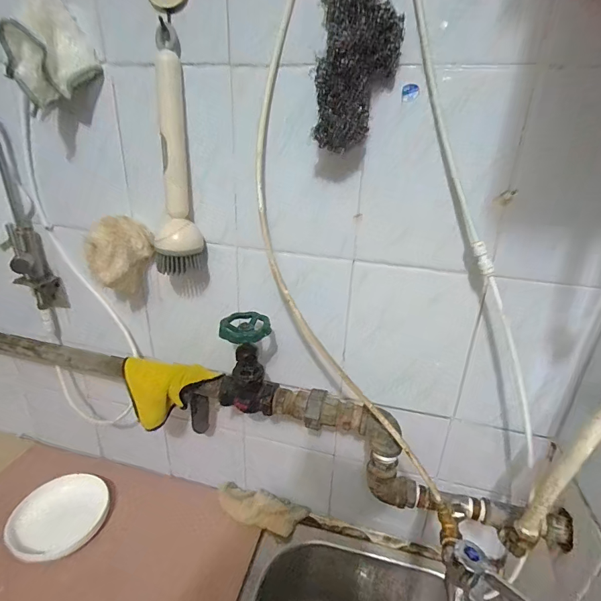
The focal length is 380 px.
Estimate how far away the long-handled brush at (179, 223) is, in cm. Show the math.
Edge pixels: (172, 25), (171, 275)
Physical span across the view ≈ 28.9 cm
Span in pixels = √((172 − 171)² + (275 − 25)²) = 250 px
Distance from the camera = focal length × physical span ÷ span in pixels = 380 × 28.9 ÷ 250 = 43.9 cm
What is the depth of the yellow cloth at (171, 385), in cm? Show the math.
Edge pixels: (123, 374), (222, 374)
Physical span across the view ≈ 13.9 cm
Span in pixels = 222 − 123 = 99 px
Distance from the camera = focal length × physical span ÷ span in pixels = 380 × 13.9 ÷ 99 = 53.4 cm
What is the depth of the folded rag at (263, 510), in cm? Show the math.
Edge pixels: (218, 489), (304, 519)
Physical span across the view ≈ 15.6 cm
Span in pixels = √((304 − 218)² + (519 − 489)²) = 91 px
Distance from the camera = focal length × physical span ÷ span in pixels = 380 × 15.6 ÷ 91 = 65.1 cm
